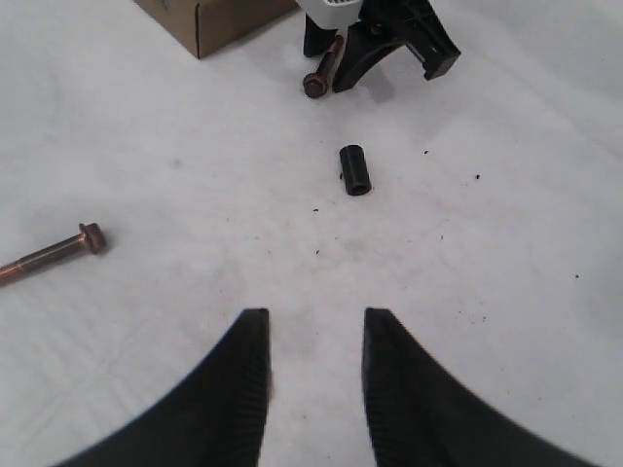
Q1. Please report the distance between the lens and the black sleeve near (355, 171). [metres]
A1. About 0.338 metres.

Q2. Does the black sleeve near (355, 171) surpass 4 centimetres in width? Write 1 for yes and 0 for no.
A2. 0

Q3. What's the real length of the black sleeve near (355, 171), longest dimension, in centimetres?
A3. That's around 3.6 centimetres.

